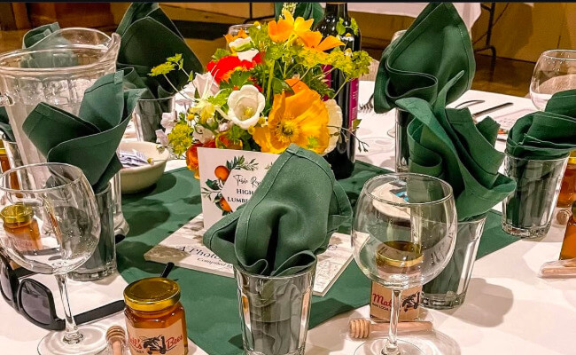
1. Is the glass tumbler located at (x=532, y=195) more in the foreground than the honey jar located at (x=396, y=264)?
No.
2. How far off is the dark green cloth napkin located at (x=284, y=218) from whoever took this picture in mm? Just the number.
944
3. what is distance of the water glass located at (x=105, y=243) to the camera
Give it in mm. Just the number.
1130
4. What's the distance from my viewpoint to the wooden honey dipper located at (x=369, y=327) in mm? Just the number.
1021
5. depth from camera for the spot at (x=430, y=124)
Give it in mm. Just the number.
1021
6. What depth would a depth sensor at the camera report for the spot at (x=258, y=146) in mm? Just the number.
1144
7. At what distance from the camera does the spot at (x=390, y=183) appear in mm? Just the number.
1011
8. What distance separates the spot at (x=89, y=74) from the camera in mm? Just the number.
1130
